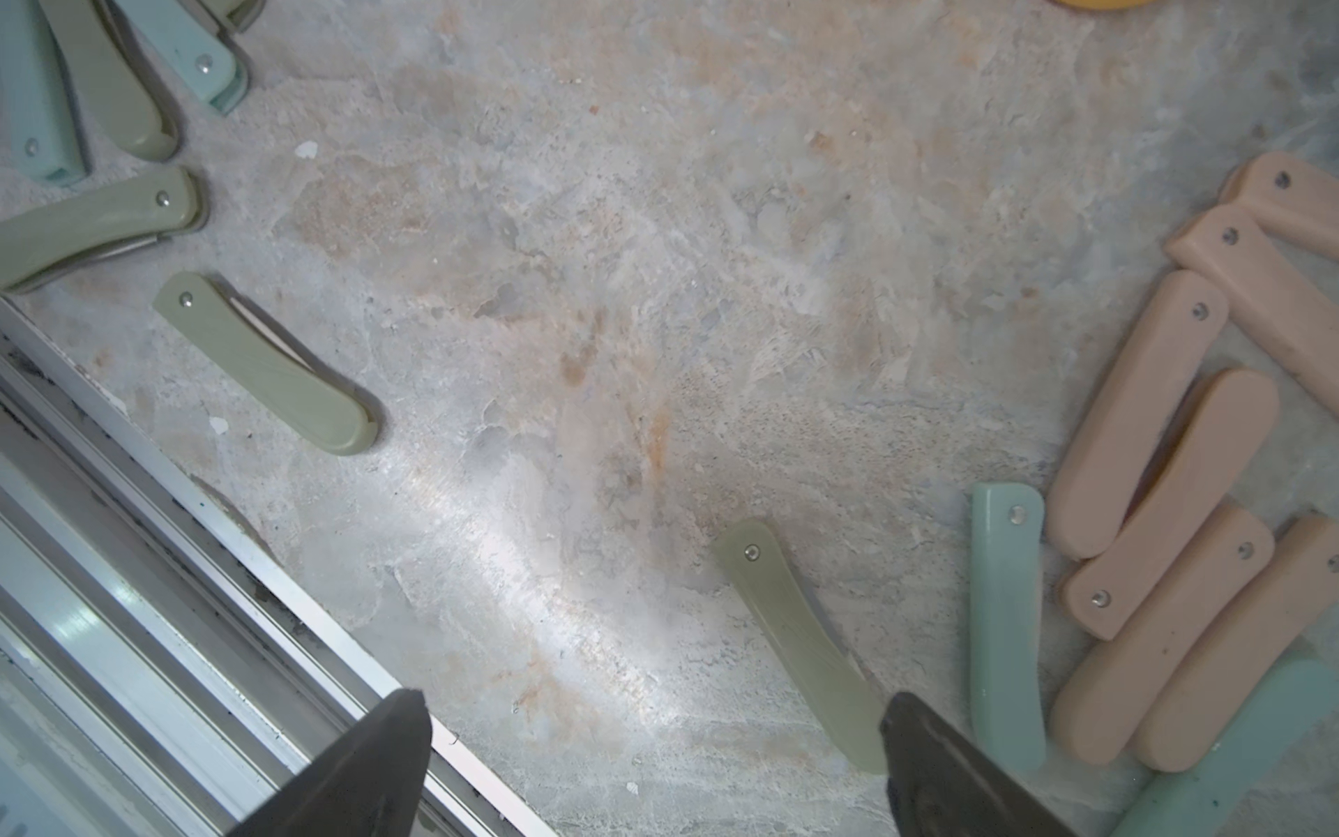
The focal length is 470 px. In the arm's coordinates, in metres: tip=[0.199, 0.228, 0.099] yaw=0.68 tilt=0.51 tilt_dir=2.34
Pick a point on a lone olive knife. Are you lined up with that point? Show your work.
Lone olive knife: pixel (796, 646)
Spot straight below the gripper: (665, 588)
Error right in the image ≈ 0.049 m
Error up in the image ≈ -0.018 m
Image right, in the arm's axes = (cos(yaw), sin(yaw)) = (cos(0.68), sin(0.68)) = (0.778, 0.629)
Image up, in the arm's axes = (-sin(yaw), cos(yaw)) = (-0.629, 0.778)
Move = error right · image right + error up · image up = 0.049 · (0.778, 0.629) + (-0.018) · (-0.629, 0.778) = (0.049, 0.017) m
New position = tip + move = (0.199, 0.228) + (0.049, 0.017) = (0.248, 0.245) m
Length of the move = √(0.049² + 0.017²) = 0.052 m
Lined up (within 0.02 m)? 0.052 ≥ 0.02, so no
